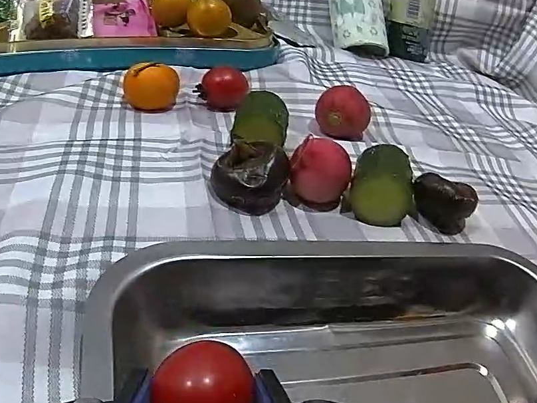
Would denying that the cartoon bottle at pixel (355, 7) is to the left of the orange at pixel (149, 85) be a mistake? no
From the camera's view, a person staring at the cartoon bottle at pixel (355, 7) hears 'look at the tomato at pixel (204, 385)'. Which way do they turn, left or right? left
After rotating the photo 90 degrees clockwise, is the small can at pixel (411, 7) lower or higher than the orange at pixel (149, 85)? lower
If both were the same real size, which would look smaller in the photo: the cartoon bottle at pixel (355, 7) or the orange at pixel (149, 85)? the cartoon bottle
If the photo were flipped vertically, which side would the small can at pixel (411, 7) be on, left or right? right
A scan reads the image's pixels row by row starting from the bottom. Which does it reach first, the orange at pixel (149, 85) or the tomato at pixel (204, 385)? the tomato
